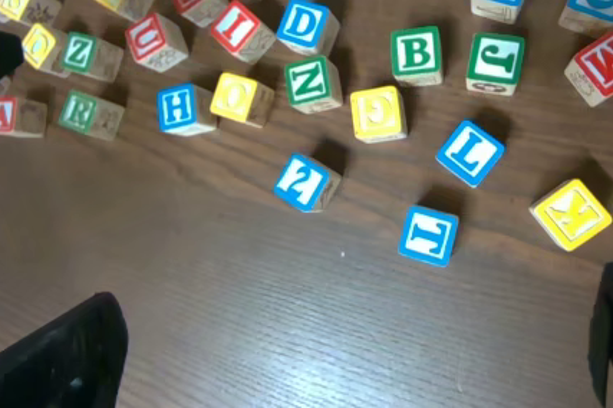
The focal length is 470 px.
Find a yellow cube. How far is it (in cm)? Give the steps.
Position in the image: (379, 115)
Endpoints: (374, 89), (382, 142)
Size in pixels = sqrt((382 - 374)^2 + (142 - 89)^2) = 54 px
Real size ≈ 3.4 cm
Depth = focal length * real size / size in pixels = 470 * 3.4 / 54 = 29.6 cm
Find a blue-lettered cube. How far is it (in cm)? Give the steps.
Position in the image: (471, 151)
Endpoints: (454, 174), (486, 134)
Size in pixels = sqrt((486 - 454)^2 + (174 - 134)^2) = 51 px
Real size ≈ 3.1 cm
Depth = focal length * real size / size in pixels = 470 * 3.1 / 51 = 28.6 cm
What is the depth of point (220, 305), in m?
0.341
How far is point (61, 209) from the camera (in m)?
0.390
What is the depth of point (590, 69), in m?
0.265
